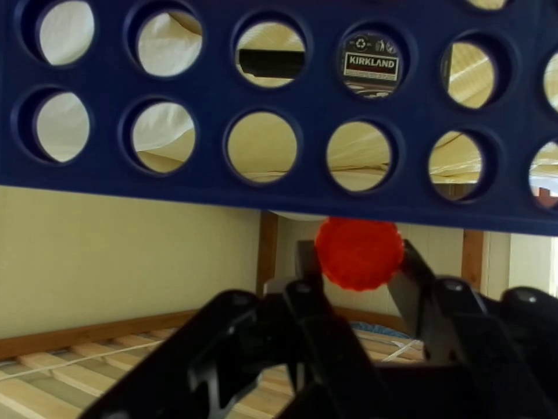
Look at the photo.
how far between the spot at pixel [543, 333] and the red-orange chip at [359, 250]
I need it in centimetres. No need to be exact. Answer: 7 cm.
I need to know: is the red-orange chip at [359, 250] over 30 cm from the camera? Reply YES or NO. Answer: NO.
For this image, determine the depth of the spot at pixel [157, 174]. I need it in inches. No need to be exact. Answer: 6 in.
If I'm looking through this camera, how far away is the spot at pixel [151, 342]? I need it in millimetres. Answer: 1461 mm.
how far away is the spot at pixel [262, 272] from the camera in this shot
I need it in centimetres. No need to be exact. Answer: 216 cm.
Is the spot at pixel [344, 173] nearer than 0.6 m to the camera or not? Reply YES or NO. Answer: NO.
